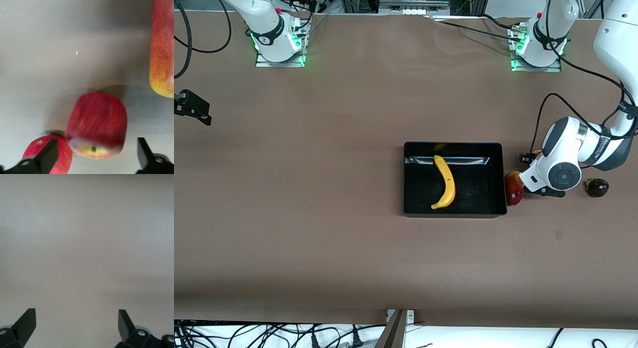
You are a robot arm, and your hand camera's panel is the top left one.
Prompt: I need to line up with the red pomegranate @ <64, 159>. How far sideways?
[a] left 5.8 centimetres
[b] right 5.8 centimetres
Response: a

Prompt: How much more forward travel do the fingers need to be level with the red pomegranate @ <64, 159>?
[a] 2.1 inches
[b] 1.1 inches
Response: a

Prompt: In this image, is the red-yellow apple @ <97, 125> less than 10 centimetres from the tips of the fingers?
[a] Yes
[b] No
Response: a

